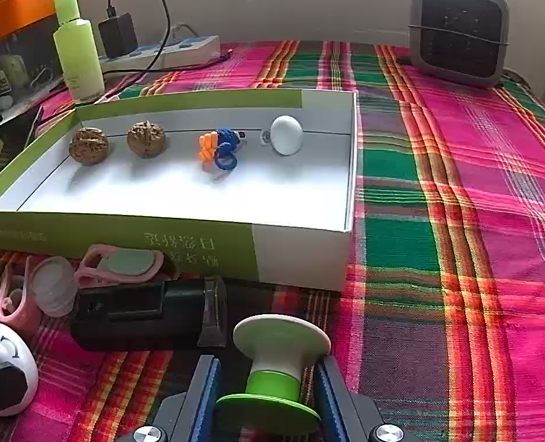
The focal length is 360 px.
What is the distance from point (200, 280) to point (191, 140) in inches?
6.15

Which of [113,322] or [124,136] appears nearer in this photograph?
[113,322]

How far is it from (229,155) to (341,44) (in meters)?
0.370

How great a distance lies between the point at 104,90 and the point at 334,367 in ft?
1.485

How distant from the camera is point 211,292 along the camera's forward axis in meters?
0.131

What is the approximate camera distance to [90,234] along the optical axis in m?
0.159

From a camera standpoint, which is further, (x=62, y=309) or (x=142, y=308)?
(x=62, y=309)

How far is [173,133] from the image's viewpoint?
278mm

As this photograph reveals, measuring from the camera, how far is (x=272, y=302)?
0.150 metres

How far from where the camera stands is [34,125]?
34.3 centimetres

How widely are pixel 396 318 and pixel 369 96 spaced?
23.6 centimetres

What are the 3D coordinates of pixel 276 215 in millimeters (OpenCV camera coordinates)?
(2, -3, 191)

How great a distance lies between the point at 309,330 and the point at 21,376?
0.118m

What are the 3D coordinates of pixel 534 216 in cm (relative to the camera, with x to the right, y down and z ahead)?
(16.2, -1.0, 18.0)

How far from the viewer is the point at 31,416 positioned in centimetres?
11.1

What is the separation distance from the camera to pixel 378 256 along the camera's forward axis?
6.54 inches

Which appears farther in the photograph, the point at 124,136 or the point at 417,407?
the point at 124,136

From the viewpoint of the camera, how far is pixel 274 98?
247mm

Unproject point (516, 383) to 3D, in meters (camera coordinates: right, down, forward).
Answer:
(0.100, 0.061, 0.109)

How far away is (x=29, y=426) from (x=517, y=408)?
7.97 inches

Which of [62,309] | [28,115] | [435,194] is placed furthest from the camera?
[28,115]

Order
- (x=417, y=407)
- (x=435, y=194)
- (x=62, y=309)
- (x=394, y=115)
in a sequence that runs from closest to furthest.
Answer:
(x=417, y=407) → (x=62, y=309) → (x=435, y=194) → (x=394, y=115)

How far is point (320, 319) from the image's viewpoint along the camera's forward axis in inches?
5.59
